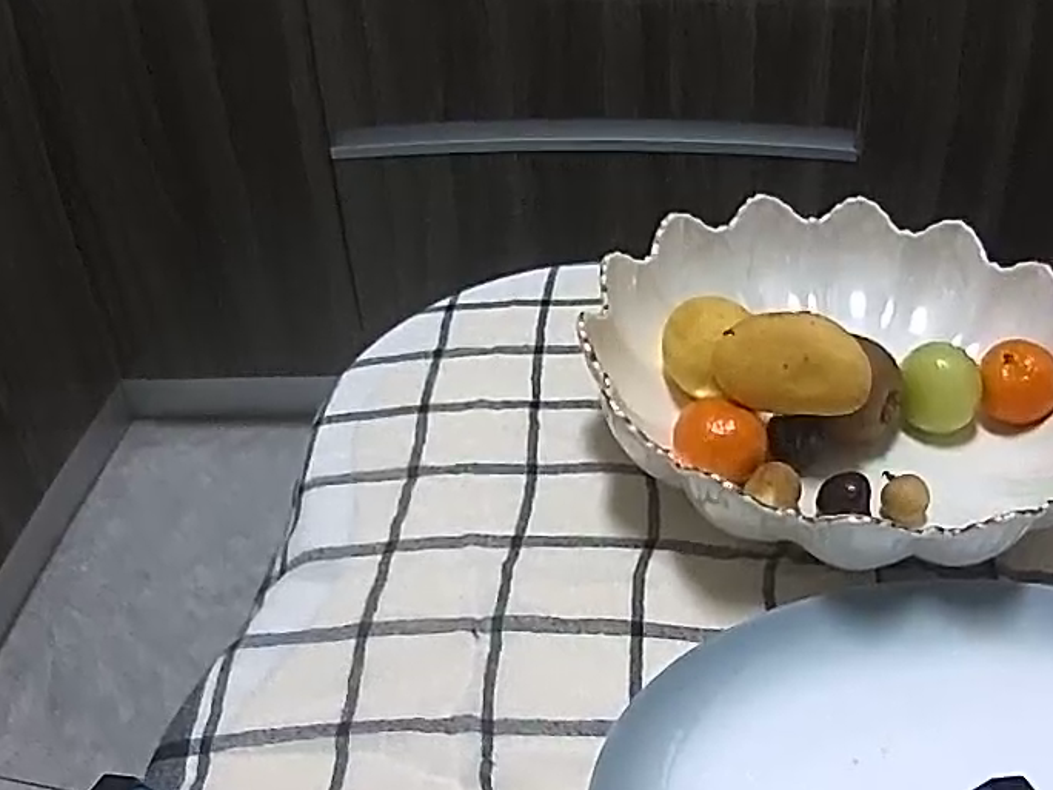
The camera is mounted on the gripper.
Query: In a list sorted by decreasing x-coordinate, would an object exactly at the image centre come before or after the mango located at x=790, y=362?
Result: after
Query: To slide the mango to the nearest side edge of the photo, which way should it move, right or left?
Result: right
